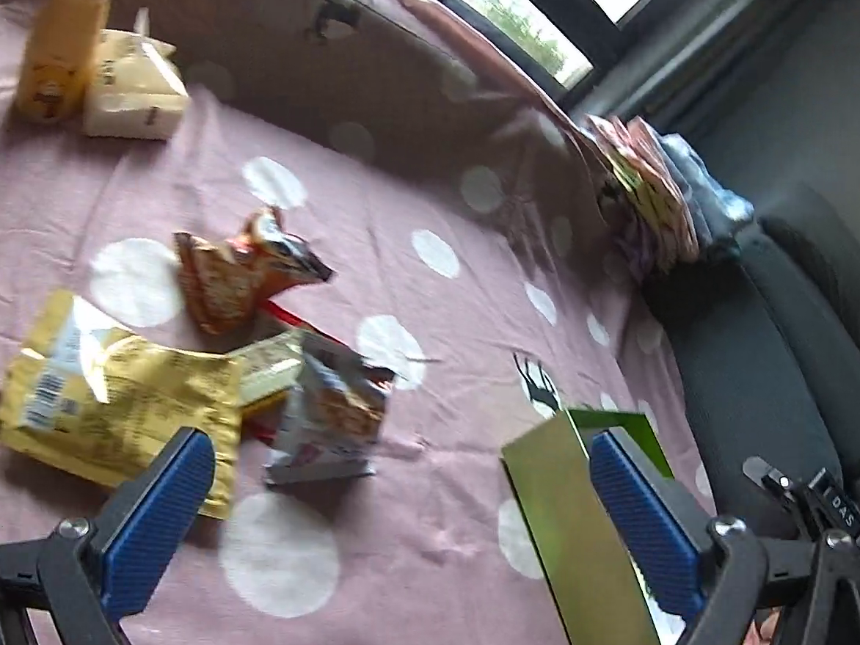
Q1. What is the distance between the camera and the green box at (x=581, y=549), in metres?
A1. It's roughly 0.278 m from the lens.

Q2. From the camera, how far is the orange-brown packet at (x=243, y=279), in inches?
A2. Maybe 10.4 in.

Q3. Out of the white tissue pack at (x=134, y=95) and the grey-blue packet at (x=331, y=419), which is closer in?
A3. The grey-blue packet sits closer.

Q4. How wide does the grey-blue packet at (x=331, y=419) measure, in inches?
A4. About 2.2 in.

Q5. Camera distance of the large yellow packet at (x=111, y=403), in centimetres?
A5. Depth: 16.7 cm.

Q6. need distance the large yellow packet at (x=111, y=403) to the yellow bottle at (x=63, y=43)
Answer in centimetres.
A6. It comes to 27.3 cm.

